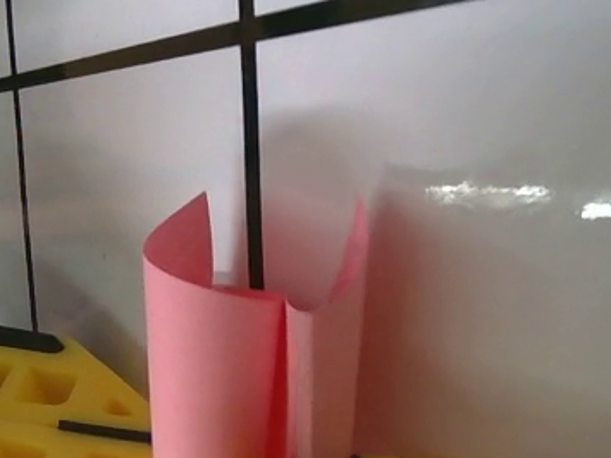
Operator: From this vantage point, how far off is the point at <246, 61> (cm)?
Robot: 11.1
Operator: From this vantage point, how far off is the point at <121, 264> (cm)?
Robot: 14.9
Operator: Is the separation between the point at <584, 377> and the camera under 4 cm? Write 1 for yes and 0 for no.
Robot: 0
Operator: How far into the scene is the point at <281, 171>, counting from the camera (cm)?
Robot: 10.8
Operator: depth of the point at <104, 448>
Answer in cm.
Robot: 12.1
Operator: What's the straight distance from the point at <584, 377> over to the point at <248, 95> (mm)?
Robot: 66
